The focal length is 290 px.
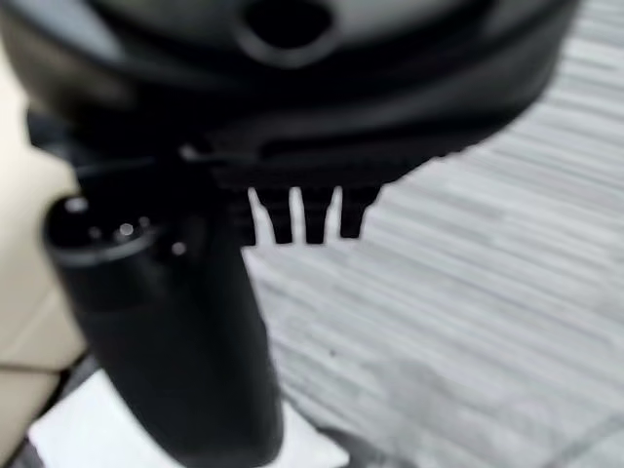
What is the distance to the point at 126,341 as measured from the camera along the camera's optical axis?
6.3 centimetres

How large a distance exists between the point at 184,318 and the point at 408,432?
584mm

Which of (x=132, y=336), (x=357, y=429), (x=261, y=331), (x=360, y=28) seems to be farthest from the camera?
(x=357, y=429)

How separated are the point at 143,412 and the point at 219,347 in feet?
0.09

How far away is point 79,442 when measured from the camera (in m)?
0.48

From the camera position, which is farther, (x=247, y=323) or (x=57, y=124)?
(x=247, y=323)

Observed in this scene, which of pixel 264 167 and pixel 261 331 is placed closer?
pixel 264 167

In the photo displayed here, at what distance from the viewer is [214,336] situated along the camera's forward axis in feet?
0.23

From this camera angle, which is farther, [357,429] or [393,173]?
[357,429]

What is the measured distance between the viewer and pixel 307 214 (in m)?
0.13

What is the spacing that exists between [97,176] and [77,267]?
0.02 metres

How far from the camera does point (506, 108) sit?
0.05m

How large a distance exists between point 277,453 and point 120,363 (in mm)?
62

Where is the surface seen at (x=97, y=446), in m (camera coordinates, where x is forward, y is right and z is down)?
(0.466, -0.340, 0.322)

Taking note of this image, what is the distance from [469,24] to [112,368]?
93 millimetres

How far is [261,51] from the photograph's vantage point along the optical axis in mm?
43

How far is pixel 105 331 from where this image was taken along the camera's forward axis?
0.201 feet

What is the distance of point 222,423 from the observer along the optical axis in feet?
0.26

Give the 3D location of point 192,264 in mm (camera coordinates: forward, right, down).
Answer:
(63, -25, 4)

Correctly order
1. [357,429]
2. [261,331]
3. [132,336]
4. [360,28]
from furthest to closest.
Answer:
[357,429] > [261,331] > [132,336] > [360,28]

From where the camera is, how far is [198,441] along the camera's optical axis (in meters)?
0.08

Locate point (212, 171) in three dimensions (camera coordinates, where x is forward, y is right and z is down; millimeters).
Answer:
(64, -21, -16)

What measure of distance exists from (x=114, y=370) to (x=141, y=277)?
0.03 meters
